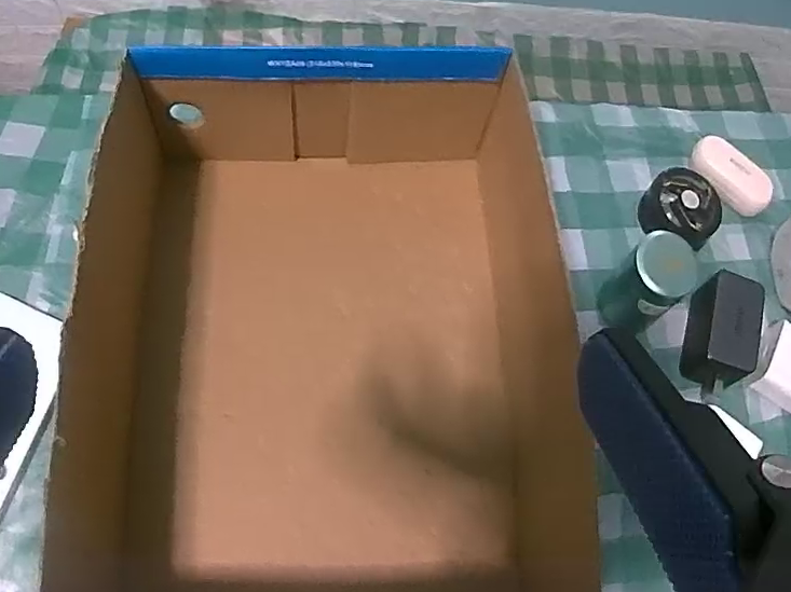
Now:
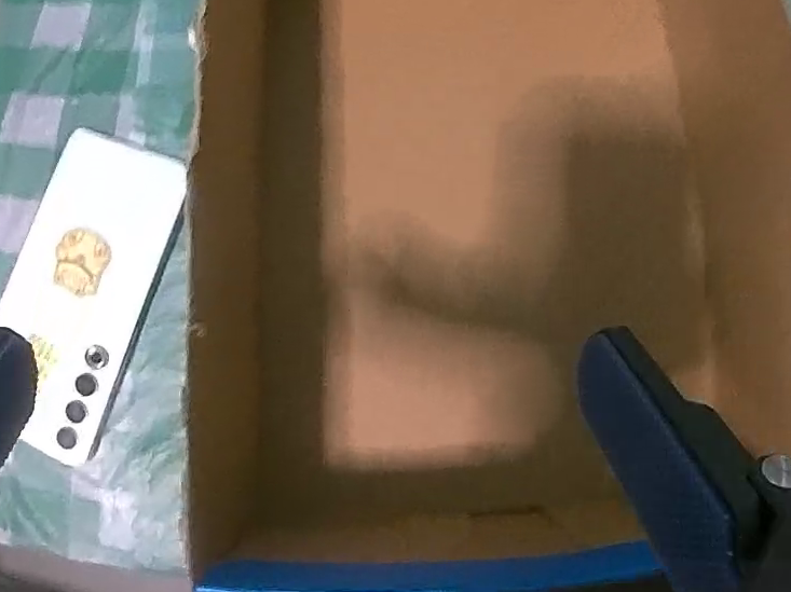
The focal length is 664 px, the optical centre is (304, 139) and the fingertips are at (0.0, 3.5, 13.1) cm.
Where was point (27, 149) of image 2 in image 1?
out of view
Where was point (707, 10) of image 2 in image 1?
[511, 223]
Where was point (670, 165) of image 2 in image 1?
[483, 352]
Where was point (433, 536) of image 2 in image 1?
out of view
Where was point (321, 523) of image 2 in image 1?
out of view
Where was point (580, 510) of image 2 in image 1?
out of view
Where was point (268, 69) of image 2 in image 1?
[149, 259]
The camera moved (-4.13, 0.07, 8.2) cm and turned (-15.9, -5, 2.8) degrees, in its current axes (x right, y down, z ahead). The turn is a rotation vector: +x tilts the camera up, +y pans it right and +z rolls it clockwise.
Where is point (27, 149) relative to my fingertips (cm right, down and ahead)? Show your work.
Same point in image 1: out of view, so can't triangulate
Depth by eye ≈ 33.8 cm
Right of the camera ≈ -15.0 cm
Down from the camera ≈ 0.5 cm
Offset = (right, down, depth) - fingertips = (-15.0, 0.5, 33.8) - (0.0, 3.5, 13.1) = (-15.0, -3.0, 20.7) cm
Between the fingers? no
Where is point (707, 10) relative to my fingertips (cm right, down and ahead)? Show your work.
Same point in image 1: (511, 223)
Lens distortion: too large to triangulate
Depth by eye ≈ 26.7 cm
Right of the camera ≈ 19.0 cm
Down from the camera ≈ -6.1 cm
Offset = (right, down, depth) - fingertips = (19.0, -6.1, 26.7) - (0.0, 3.5, 13.1) = (19.0, -9.6, 13.6) cm
Between the fingers? no
